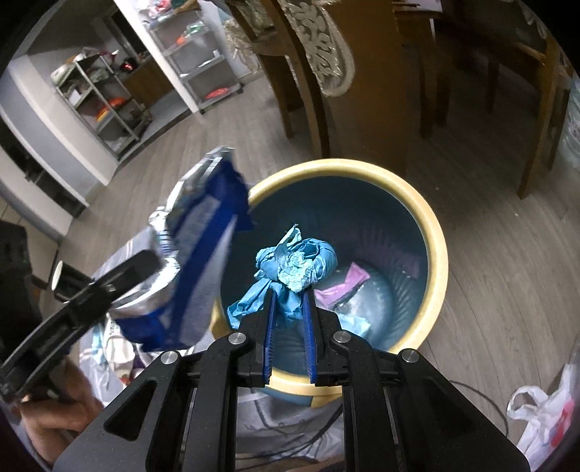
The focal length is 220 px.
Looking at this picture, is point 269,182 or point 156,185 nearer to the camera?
point 269,182

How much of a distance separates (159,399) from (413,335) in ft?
0.569

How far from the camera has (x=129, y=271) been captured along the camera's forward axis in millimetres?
115

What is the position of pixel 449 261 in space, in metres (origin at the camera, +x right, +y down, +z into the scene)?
(0.342, 0.046, 0.392)

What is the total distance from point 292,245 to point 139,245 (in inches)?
16.16

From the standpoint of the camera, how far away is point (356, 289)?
0.429 metres

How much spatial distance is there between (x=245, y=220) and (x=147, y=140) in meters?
2.131

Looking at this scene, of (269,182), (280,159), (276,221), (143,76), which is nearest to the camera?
(269,182)

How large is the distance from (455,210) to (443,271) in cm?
40.1

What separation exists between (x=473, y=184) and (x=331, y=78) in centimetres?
49.3

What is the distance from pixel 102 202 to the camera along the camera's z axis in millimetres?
1400

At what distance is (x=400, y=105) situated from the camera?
0.259 m

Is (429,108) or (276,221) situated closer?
(276,221)

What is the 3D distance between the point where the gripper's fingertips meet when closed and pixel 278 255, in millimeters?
29

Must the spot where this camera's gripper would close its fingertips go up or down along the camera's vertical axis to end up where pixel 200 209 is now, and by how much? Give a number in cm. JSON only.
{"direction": "up", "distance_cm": 5.9}

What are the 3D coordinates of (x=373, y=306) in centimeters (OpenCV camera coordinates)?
(16.2, 12.9, 40.3)

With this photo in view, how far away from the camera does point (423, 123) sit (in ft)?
1.773

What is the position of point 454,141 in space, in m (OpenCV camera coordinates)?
(0.528, -0.318, 0.528)

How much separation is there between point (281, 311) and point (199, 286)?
0.074 m

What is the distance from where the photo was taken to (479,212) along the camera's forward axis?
407mm

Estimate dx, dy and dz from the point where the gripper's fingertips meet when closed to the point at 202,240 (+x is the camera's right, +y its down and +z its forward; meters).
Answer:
(-0.068, -0.037, 0.029)

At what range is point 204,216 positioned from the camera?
16.0 centimetres

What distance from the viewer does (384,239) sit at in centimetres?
30.9

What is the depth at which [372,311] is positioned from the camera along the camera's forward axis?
400 millimetres

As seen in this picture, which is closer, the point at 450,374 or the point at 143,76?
the point at 450,374

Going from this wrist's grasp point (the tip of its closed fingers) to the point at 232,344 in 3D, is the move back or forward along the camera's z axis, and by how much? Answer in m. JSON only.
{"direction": "back", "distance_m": 0.055}

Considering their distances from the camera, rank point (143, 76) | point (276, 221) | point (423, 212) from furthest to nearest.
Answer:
point (143, 76) → point (276, 221) → point (423, 212)
